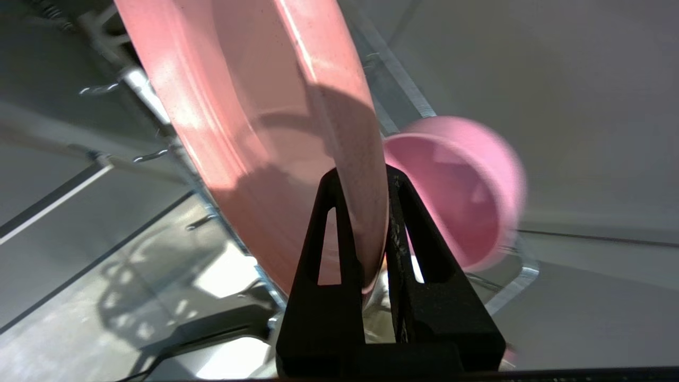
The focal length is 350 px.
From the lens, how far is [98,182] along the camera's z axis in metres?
0.450

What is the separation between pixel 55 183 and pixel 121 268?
537mm

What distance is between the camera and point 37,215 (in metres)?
0.410

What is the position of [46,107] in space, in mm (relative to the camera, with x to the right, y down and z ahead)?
(-259, -78, 302)

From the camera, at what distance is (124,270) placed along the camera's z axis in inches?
32.92

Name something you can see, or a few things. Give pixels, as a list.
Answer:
- flat pink plate [255, 106]
- deep pink bowl [456, 185]

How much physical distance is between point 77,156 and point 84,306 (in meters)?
0.638

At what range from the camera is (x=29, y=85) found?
11.19 inches

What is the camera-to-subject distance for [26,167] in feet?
1.094

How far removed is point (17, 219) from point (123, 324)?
0.534 meters

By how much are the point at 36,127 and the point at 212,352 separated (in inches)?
17.62

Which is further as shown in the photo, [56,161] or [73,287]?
[73,287]

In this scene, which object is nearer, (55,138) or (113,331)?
(55,138)

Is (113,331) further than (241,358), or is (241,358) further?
(113,331)

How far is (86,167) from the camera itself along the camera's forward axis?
402 mm

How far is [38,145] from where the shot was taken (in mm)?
321

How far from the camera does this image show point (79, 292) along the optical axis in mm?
827

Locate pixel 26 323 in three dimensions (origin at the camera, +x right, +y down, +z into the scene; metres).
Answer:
(-0.748, 0.305, 0.816)
